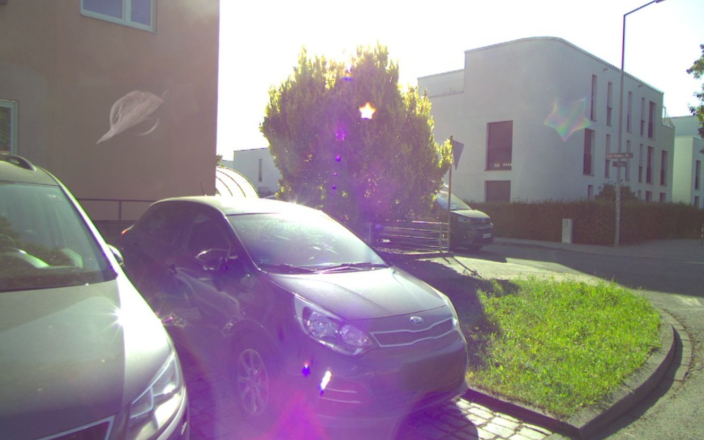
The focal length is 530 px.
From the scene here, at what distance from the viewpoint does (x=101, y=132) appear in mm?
10951

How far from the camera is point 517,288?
878 centimetres

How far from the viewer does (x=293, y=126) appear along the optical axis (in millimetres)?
11235

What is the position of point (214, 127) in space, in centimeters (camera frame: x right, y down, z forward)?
(-331, -214, 1247)

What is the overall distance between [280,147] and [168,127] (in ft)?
8.37

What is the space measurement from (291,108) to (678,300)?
783cm

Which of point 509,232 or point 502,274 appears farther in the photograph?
point 509,232

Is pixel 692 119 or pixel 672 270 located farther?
pixel 692 119

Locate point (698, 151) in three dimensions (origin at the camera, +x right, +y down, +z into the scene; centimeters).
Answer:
(2712, -520, 4268)

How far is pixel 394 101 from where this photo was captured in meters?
11.8

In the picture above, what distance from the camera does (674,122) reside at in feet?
125

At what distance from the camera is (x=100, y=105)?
434 inches

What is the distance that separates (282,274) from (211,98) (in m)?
9.62

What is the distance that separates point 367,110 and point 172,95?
4.39 metres

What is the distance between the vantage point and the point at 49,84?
991cm

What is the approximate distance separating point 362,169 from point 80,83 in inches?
250

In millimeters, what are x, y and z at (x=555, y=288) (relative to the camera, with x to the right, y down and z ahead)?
(3258, 1064, 8668)

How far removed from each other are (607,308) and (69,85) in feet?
33.6

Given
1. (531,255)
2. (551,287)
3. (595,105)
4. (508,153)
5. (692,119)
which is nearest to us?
(551,287)

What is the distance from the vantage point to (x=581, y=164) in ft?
89.8

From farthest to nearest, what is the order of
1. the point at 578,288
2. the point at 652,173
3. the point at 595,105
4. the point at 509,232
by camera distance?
the point at 652,173, the point at 595,105, the point at 509,232, the point at 578,288

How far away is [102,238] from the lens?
9.46ft

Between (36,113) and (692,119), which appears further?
(692,119)
